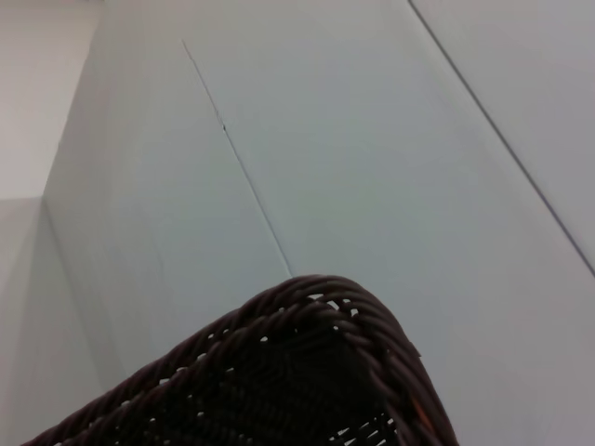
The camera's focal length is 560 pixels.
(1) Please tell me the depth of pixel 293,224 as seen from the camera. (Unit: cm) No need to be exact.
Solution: About 83 cm
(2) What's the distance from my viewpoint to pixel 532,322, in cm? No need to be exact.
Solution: About 57 cm
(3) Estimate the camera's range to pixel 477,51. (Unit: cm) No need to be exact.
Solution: About 60 cm
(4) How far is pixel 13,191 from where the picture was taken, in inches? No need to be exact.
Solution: About 62 in
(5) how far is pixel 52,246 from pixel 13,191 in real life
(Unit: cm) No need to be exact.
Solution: About 18 cm
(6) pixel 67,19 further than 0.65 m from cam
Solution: Yes
